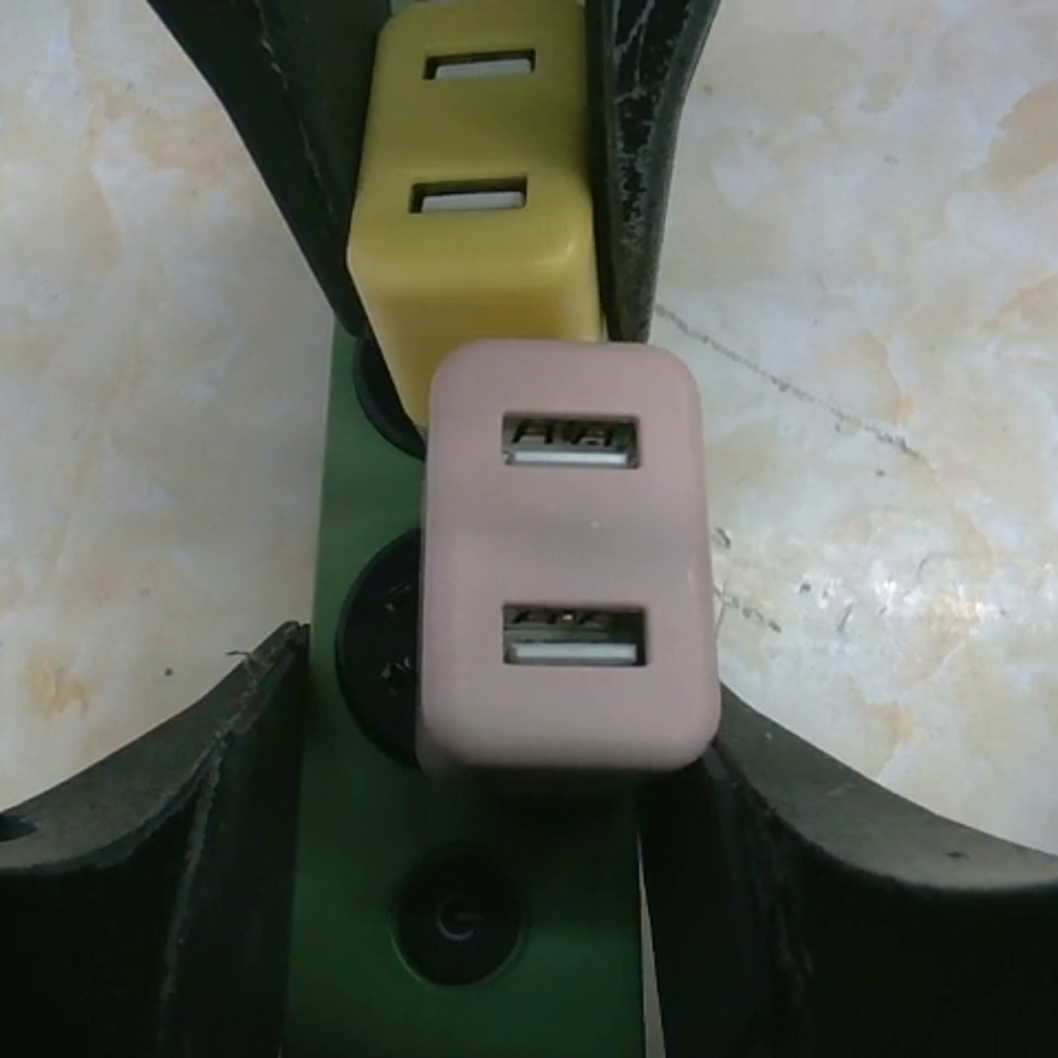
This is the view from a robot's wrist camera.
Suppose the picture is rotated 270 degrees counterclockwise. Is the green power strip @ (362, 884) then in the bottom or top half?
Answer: Top.
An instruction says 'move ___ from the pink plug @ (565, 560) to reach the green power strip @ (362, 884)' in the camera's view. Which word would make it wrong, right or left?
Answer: Right.
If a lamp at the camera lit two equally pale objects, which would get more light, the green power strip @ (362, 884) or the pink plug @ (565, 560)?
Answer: The pink plug.
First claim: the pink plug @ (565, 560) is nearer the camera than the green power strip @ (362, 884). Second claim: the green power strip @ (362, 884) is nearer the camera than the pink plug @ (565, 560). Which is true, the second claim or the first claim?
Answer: The first claim.
